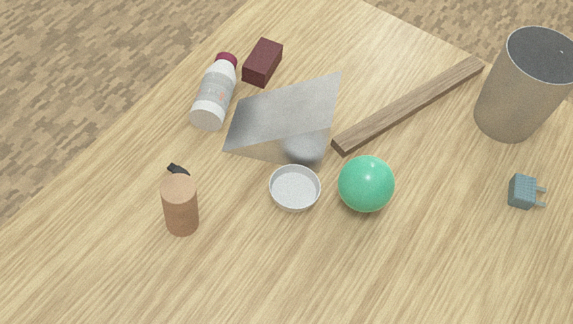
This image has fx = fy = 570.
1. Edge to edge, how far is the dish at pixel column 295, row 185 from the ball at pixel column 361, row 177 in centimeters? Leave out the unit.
2.0
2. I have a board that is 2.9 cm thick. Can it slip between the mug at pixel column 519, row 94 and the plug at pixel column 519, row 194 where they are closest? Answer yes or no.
Yes
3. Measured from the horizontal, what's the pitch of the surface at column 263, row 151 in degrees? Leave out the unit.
90
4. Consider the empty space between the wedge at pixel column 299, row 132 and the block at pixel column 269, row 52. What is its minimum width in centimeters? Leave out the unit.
2.7
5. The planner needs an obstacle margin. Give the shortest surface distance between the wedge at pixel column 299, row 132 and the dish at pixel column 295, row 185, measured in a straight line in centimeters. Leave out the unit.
0.5
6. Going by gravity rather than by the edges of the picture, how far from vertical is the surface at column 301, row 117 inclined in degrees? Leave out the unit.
53
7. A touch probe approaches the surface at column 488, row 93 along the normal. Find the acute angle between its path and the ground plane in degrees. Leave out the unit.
3
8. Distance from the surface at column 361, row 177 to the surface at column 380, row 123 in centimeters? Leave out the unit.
13.2
